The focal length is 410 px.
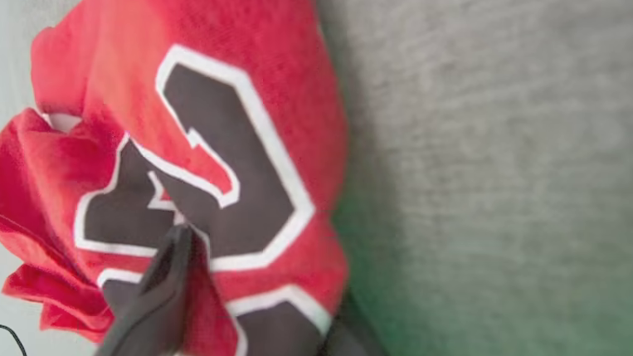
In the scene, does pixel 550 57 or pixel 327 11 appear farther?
pixel 327 11

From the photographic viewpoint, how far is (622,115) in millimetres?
54

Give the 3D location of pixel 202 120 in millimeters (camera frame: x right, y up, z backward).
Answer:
(-22, 11, -77)

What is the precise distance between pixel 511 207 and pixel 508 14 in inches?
1.04

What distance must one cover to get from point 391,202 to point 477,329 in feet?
0.08

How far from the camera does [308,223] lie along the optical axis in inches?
2.83

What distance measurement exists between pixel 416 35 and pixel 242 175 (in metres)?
0.04

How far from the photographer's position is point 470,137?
0.219 feet

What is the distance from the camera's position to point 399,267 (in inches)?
3.18

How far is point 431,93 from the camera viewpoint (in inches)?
2.71

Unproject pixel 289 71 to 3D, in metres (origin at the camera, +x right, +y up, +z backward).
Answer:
(-0.005, 0.018, -0.073)

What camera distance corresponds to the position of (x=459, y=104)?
0.07 meters

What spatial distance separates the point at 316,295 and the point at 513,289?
0.03 metres

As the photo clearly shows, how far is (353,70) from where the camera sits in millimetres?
77

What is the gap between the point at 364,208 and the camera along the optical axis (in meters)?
0.08

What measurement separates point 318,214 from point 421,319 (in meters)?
0.03

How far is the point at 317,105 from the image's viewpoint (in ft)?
0.24

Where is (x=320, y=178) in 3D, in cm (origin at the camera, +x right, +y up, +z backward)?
(0.1, 0.0, -7.3)

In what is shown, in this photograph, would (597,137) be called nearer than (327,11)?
Yes
